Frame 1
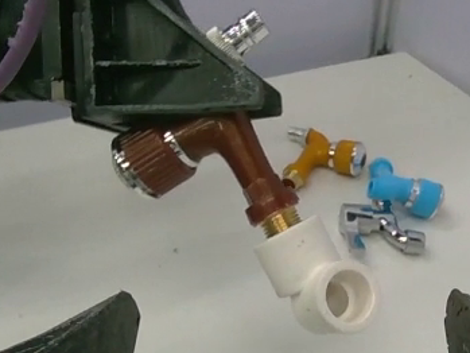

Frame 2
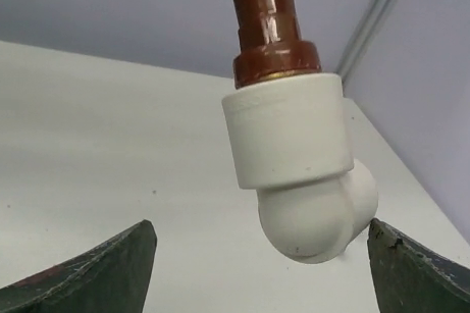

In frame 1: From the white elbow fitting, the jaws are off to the left as seen in the photo.
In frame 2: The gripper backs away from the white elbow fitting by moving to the left.
